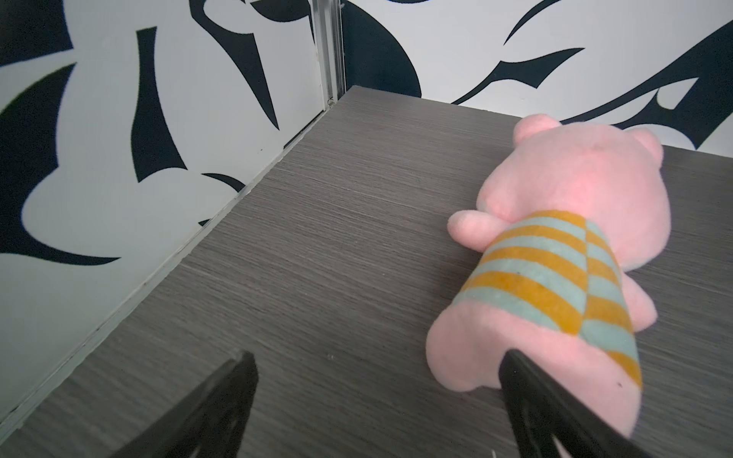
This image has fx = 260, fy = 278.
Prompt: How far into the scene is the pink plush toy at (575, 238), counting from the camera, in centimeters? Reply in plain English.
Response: The distance between the lens and the pink plush toy at (575, 238) is 12.8 centimeters.

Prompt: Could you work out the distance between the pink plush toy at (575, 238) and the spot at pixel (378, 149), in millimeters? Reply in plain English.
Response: The direct distance between the pink plush toy at (575, 238) and the spot at pixel (378, 149) works out to 236 millimeters.

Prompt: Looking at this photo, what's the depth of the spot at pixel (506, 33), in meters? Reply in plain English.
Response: The camera sees the spot at pixel (506, 33) at a depth of 0.342 meters.

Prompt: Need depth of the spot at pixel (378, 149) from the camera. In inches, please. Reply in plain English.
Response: The spot at pixel (378, 149) has a depth from the camera of 12.7 inches.

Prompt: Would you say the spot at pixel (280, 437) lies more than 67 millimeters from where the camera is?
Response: Yes

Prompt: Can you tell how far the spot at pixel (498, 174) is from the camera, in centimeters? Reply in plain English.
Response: Seen from the camera, the spot at pixel (498, 174) lies at a depth of 18.7 centimeters.

